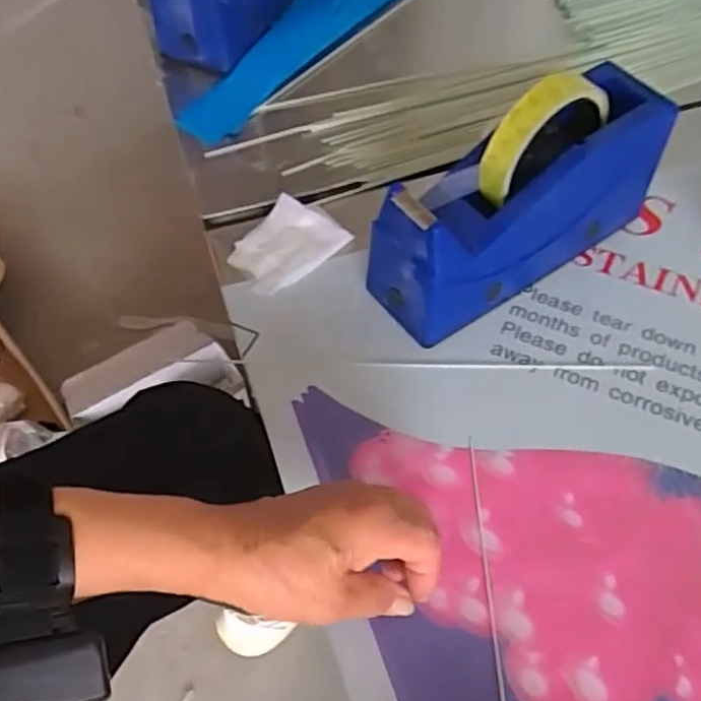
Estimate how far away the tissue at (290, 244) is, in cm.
50.5
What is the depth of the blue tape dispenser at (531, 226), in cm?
44.4
